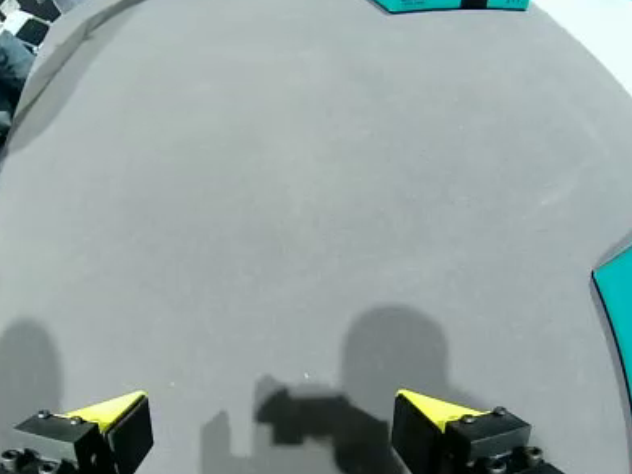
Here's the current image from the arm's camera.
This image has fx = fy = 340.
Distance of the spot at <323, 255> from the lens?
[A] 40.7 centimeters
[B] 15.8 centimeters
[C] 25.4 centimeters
C
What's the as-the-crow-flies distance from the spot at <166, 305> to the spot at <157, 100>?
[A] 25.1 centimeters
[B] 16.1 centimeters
A
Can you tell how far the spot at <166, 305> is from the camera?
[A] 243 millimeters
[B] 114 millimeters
A
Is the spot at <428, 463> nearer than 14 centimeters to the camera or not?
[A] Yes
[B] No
A
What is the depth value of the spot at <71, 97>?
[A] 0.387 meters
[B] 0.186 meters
A
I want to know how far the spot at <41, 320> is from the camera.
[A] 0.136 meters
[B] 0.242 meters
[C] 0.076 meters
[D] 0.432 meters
B
